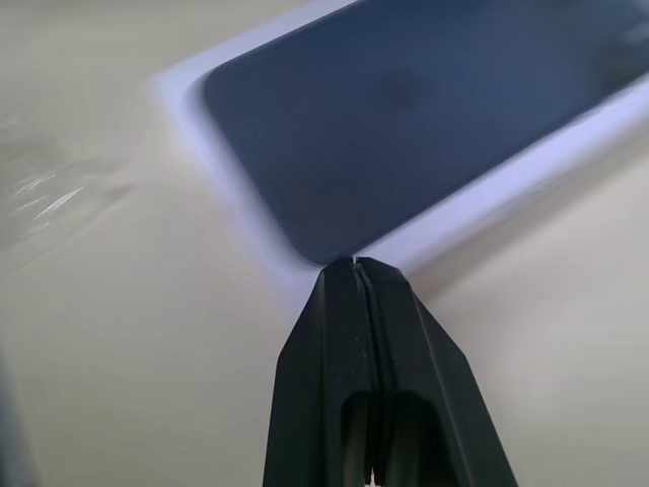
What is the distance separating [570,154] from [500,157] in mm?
23

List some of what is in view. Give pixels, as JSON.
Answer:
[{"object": "lid", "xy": [405, 113]}]

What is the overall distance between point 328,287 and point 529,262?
78 mm

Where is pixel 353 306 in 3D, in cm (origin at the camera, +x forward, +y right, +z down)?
(7.2, 0.6, 1.2)

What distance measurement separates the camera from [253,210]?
118mm

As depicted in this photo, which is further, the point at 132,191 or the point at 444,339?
the point at 132,191

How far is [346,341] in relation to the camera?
0.065m

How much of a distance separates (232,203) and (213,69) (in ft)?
0.174

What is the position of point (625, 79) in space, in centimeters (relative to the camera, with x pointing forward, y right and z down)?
(12.7, 9.8, -5.2)

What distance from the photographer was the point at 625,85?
126 millimetres

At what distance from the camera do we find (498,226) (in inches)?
4.70

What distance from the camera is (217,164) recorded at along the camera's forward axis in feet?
0.437

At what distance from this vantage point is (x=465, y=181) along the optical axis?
11.8 cm

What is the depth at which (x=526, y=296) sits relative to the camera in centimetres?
12.3

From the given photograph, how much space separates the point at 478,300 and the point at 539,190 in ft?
0.129

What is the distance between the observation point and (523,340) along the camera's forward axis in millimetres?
122

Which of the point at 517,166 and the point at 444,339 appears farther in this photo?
the point at 517,166

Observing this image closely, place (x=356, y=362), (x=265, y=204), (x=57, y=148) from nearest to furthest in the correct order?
(x=356, y=362) < (x=265, y=204) < (x=57, y=148)
